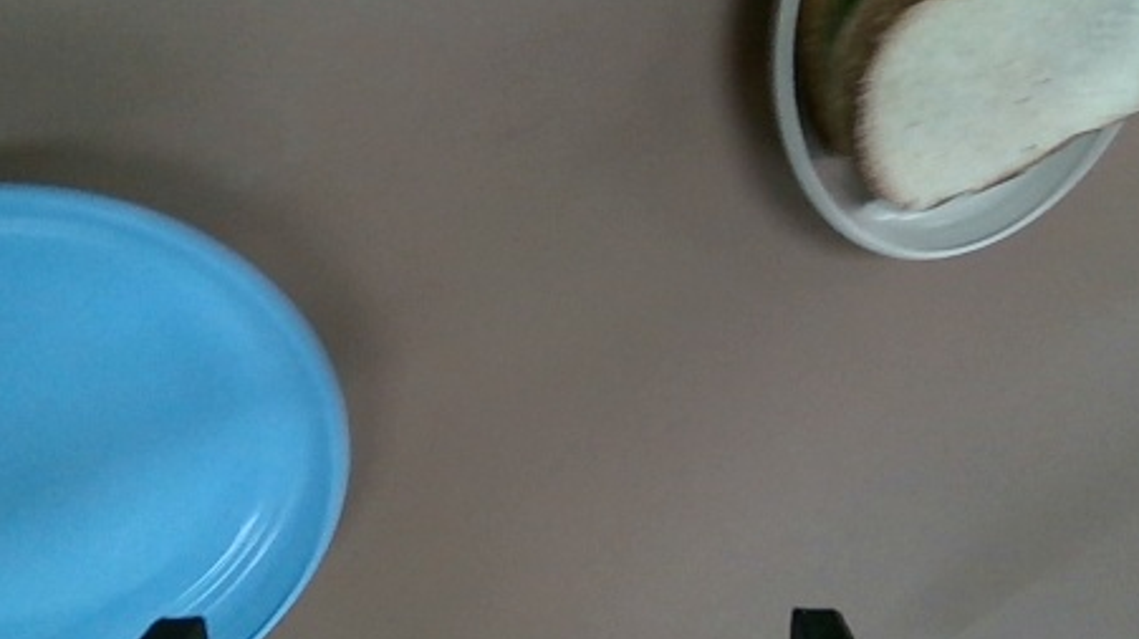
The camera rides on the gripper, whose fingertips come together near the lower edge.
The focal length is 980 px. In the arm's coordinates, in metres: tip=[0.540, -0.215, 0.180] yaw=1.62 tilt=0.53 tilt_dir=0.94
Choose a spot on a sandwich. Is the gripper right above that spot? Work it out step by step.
Sandwich: pixel (1003, 21)
Where the gripper would land: (295, 245)
Offset right in the picture ~ 0.238 m
Offset up in the picture ~ 0.060 m
Picture right, in the arm's axes = (cos(yaw), sin(yaw)) = (cos(1.62), sin(1.62)) = (-0.049, 0.999)
Picture up, in the arm's axes = (-sin(yaw), cos(yaw)) = (-0.999, -0.049)
Move = offset right * picture right + offset up * picture up = 0.238 * (-0.049, 0.999) + 0.060 * (-0.999, -0.049) = (-0.072, 0.235) m
New position = tip + move = (0.540, -0.215) + (-0.072, 0.235) = (0.468, 0.020) m
Length of the move = sqrt((-0.072)**2 + 0.235**2) = 0.246 m
Lined up (within 0.02 m)? 0.246 >= 0.02, so no
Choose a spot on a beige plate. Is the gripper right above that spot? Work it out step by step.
Beige plate: pixel (940, 228)
Where the gripper would land: (295, 245)
Offset right in the picture ~ 0.266 m
Offset up in the picture ~ -0.036 m
Picture right, in the arm's axes = (cos(yaw), sin(yaw)) = (cos(1.62), sin(1.62)) = (-0.049, 0.999)
Picture up, in the arm's axes = (-sin(yaw), cos(yaw)) = (-0.999, -0.049)
Move = offset right * picture right + offset up * picture up = 0.266 * (-0.049, 0.999) + (-0.036) * (-0.999, -0.049) = (0.023, 0.267) m
New position = tip + move = (0.540, -0.215) + (0.023, 0.267) = (0.563, 0.052) m
Length of the move = sqrt(0.023**2 + 0.267**2) = 0.268 m
Lined up (within 0.02 m)? 0.268 >= 0.02, so no
